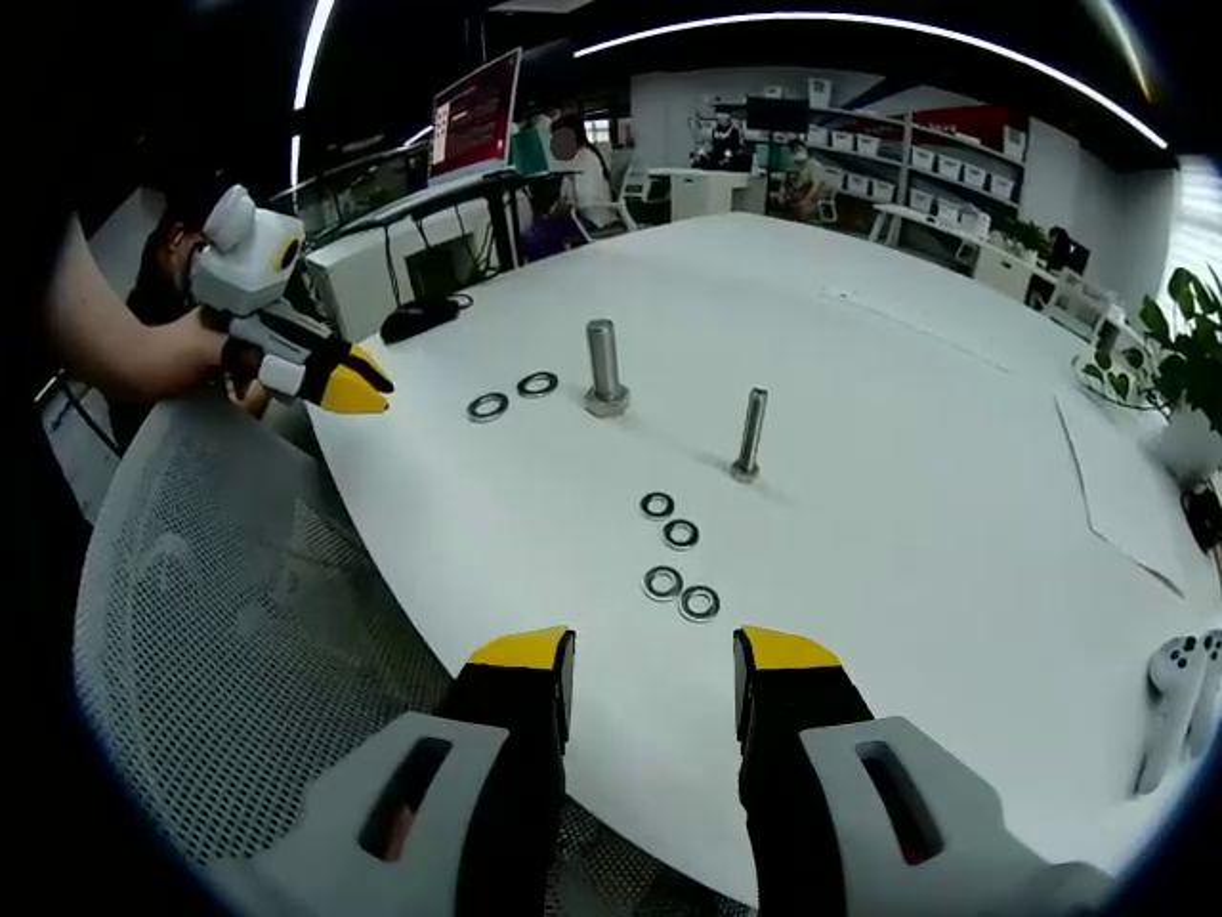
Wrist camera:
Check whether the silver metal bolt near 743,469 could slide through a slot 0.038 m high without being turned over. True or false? False
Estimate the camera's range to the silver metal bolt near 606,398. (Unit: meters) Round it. 0.29 m
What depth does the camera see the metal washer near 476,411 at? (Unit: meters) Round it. 0.31 m
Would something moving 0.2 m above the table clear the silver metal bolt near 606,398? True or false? True
